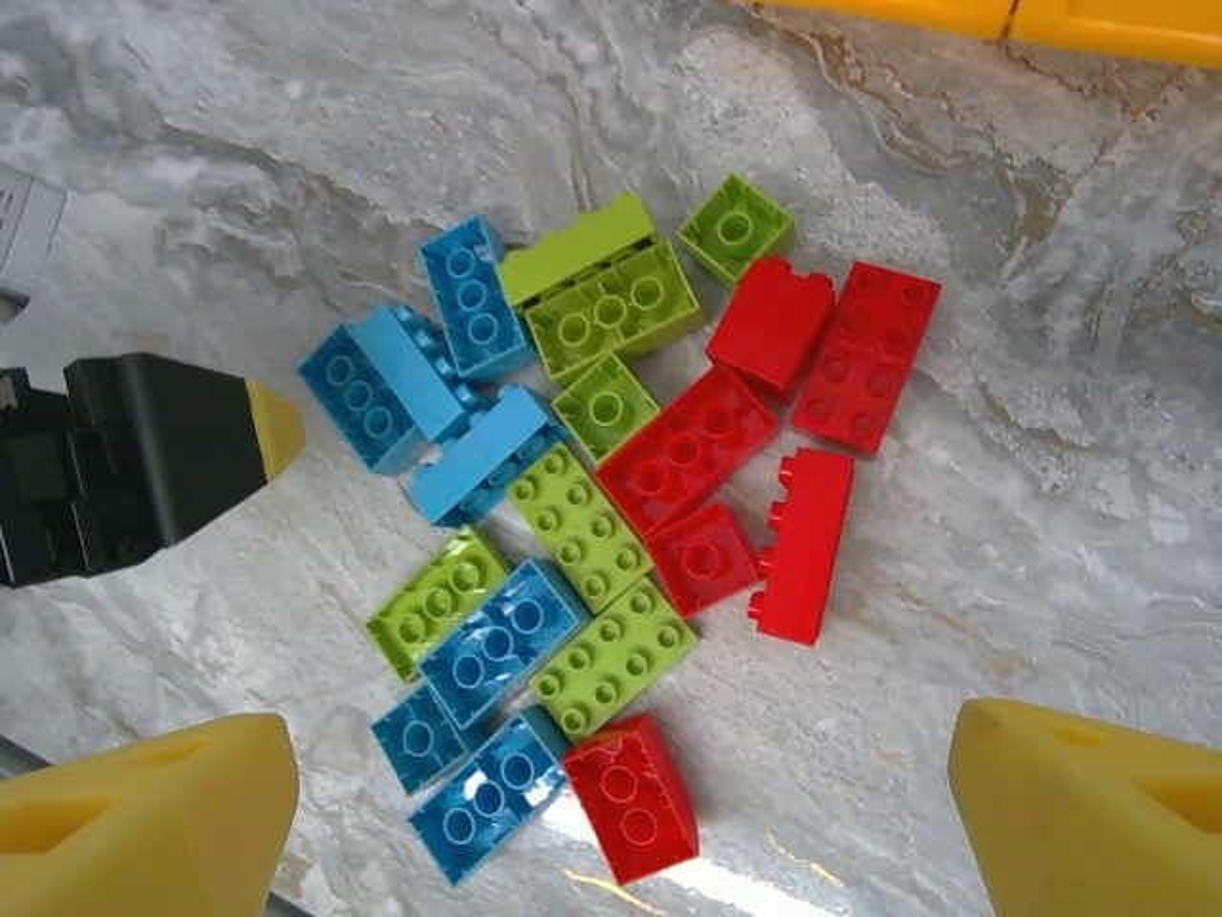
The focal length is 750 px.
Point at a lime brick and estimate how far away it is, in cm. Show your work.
Location: (464, 574)
Opposite edges: (412, 579), (457, 623)
Span in pixels = sqrt((457 - 412)**2 + (623 - 579)**2) = 63 px
Actual span ~ 2.7 cm
Distance from the camera = focal length * actual span / span in pixels = 750 * 2.7 / 63 = 32.1 cm
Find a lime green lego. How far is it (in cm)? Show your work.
Location: (638, 639)
Opposite edges: (550, 713), (673, 607)
Span in pixels = sqrt((673 - 550)**2 + (713 - 607)**2) = 162 px
Actual span ~ 6.3 cm
Distance from the camera = focal length * actual span / span in pixels = 750 * 6.3 / 162 = 29.2 cm
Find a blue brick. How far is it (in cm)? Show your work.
Location: (503, 788)
Opposite edges: (434, 855), (558, 730)
Span in pixels = sqrt((558 - 434)**2 + (855 - 730)**2) = 176 px
Actual span ~ 6.7 cm
Distance from the camera = focal length * actual span / span in pixels = 750 * 6.7 / 176 = 28.6 cm
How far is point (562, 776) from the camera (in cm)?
27.1
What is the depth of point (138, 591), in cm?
36.8
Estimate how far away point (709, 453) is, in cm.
27.4
